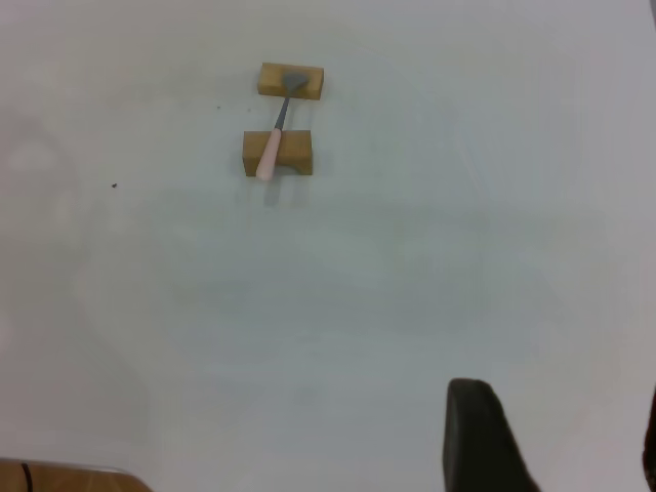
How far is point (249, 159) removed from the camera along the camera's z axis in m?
0.561

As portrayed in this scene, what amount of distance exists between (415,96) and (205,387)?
348 mm

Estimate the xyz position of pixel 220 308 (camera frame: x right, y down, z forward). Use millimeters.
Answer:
(-84, 47, 518)

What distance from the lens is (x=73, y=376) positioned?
0.492 metres

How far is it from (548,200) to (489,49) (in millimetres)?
189

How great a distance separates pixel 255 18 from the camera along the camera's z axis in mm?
678

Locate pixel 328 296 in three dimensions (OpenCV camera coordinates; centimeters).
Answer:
(0.5, 3.8, 52.3)

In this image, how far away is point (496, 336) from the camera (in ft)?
1.657

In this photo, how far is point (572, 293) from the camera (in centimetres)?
52.3

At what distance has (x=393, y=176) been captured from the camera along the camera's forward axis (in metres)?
0.580

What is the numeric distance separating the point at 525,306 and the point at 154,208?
334mm

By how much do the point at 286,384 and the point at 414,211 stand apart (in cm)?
19.4

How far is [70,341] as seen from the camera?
50.5 centimetres

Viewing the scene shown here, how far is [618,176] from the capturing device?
57.8 cm

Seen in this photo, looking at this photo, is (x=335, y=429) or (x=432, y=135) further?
(x=432, y=135)

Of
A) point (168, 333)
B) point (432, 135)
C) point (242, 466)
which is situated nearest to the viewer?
point (242, 466)

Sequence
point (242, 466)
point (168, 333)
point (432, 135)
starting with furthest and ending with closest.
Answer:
1. point (432, 135)
2. point (168, 333)
3. point (242, 466)

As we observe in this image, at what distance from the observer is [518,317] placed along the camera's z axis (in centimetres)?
51.3

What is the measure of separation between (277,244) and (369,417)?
0.552 feet

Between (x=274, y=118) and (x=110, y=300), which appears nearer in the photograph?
(x=110, y=300)

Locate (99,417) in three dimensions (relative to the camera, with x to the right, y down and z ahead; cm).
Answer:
(-16.9, 12.6, 47.6)

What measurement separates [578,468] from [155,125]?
47.3 cm

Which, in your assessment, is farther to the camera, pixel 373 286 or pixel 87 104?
pixel 87 104
